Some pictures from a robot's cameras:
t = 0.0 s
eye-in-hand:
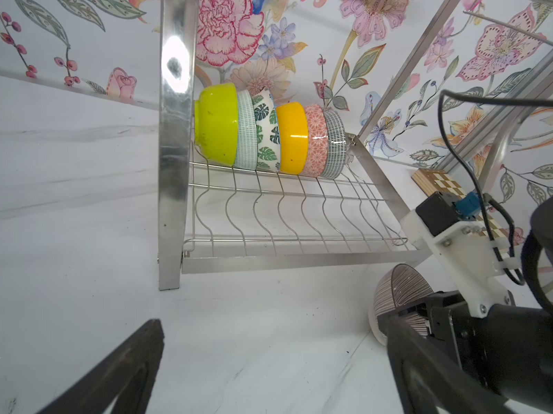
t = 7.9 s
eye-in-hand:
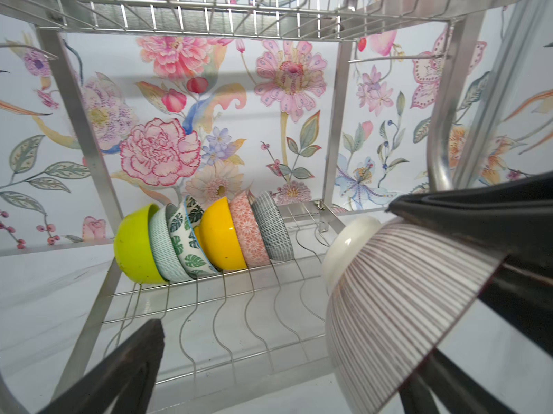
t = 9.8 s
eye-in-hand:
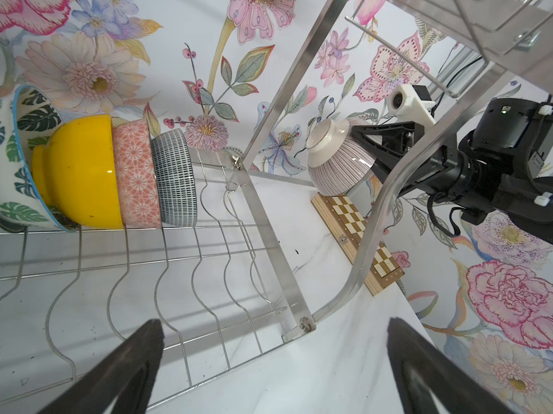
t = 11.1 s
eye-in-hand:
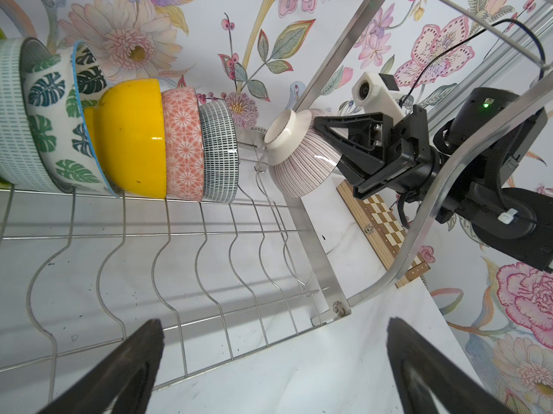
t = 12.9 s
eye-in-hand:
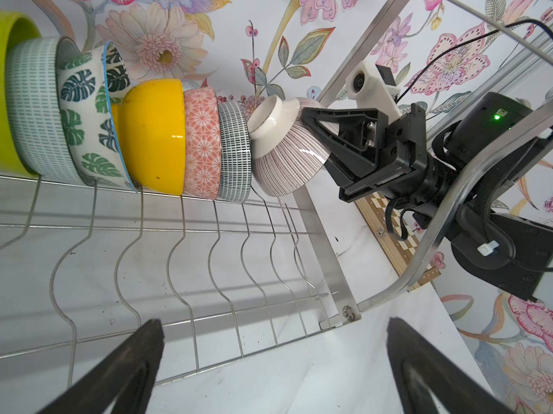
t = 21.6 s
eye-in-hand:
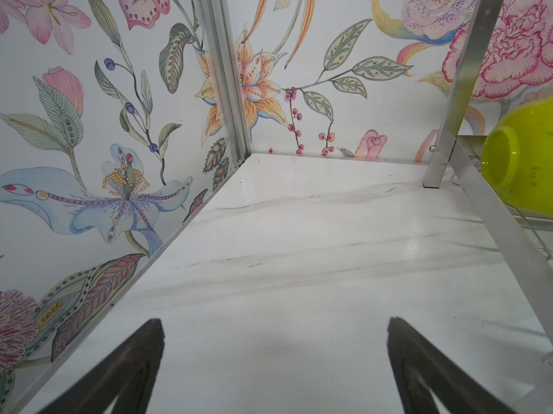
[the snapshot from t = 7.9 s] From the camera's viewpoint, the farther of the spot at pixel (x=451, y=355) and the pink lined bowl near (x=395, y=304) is the spot at pixel (x=451, y=355).
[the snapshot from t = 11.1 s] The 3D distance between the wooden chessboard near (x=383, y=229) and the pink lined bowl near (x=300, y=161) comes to 14 in.
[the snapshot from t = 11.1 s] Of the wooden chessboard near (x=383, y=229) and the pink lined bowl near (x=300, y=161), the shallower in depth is the pink lined bowl.
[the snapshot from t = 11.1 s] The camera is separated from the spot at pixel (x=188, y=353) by 9 in.
